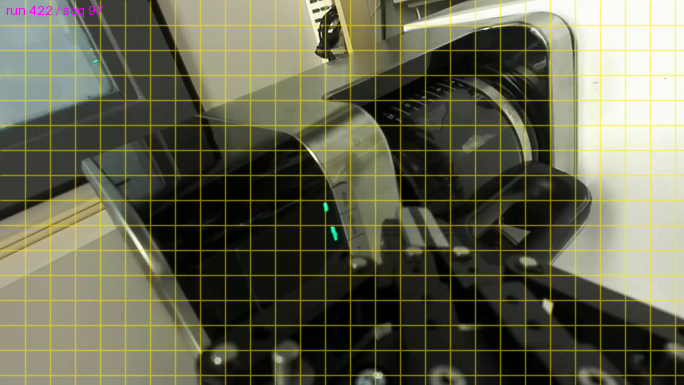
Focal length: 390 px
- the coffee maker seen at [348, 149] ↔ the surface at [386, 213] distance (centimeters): 4
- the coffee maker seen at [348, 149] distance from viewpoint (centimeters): 21
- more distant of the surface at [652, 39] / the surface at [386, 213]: surface at [652, 39]
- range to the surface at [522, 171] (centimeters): 32
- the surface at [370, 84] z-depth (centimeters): 27
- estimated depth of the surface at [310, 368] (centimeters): 9
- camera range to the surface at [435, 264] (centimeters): 13
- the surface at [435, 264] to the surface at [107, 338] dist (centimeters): 42
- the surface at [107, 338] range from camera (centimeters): 41
